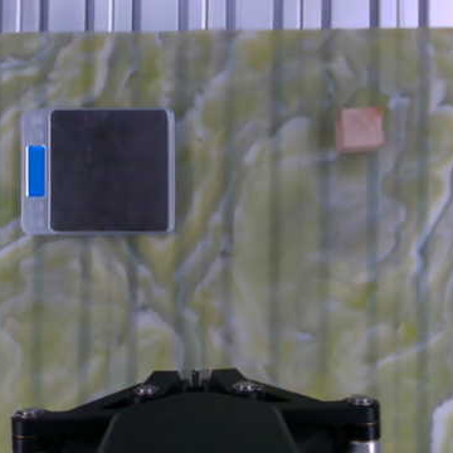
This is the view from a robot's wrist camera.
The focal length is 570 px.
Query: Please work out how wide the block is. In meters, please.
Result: Around 0.035 meters.
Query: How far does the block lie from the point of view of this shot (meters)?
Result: Around 0.447 meters.
